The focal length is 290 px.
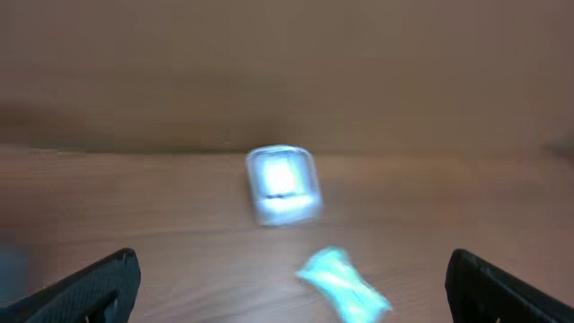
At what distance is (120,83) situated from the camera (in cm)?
43.5

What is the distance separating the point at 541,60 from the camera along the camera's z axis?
1.670 feet

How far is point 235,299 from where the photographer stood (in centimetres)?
46.0

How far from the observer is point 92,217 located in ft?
1.60

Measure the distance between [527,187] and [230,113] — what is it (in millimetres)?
740

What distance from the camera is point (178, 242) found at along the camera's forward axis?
0.49 metres

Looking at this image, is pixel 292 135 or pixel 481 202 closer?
pixel 292 135

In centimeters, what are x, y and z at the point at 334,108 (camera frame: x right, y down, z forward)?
(8.5, -10.1, 54.3)

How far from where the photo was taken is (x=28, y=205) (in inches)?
18.87

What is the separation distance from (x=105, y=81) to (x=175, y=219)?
0.25m

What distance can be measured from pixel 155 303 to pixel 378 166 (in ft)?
1.66

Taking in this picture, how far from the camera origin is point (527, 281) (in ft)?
1.89

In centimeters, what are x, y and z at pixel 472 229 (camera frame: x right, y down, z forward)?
(39.2, 14.3, 61.7)

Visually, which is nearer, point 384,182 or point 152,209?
point 152,209

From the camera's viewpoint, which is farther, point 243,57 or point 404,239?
point 404,239

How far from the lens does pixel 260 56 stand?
0.42m

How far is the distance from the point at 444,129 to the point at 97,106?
684 mm
